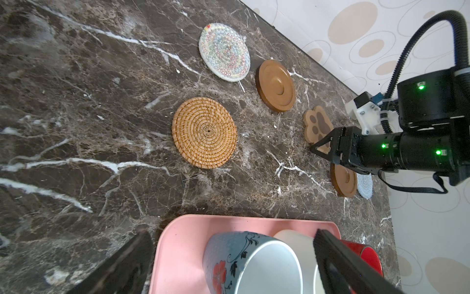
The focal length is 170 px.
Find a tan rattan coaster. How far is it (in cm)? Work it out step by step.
Position in the image: (203, 128)
Edge pixels: (178, 107), (229, 157)
Size in pixels = √((229 − 178)² + (157 − 107)²) = 71 px
True size ≈ 10.5 cm
Distance from the camera = focal length × true size ÷ size in pixels = 170 × 10.5 ÷ 71 = 25.1 cm
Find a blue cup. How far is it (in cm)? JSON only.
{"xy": [235, 271], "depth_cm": 13.9}
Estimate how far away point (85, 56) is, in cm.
19.7
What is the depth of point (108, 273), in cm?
6.5
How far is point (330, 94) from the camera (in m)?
0.492
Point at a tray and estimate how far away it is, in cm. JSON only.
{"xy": [177, 273], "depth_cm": 20.1}
